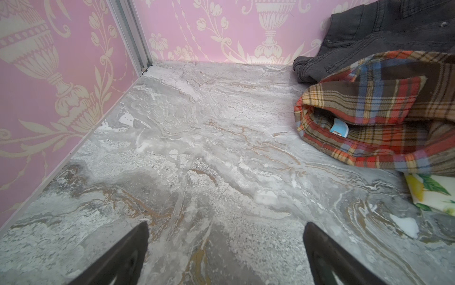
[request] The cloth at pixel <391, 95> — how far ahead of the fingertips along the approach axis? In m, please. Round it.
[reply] 0.11 metres.
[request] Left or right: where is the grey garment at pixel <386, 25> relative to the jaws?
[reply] Right.
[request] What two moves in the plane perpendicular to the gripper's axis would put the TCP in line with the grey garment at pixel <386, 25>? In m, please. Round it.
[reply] Right by 0.30 metres / up by 0.13 metres.
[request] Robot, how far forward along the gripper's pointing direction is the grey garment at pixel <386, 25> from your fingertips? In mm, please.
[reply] 284 millimetres.
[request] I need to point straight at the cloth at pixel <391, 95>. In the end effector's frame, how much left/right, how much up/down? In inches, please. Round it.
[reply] Right by 7 inches / up by 2 inches.
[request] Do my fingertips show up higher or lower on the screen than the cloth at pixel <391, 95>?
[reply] Lower.
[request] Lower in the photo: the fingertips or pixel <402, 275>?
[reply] Pixel <402, 275>.
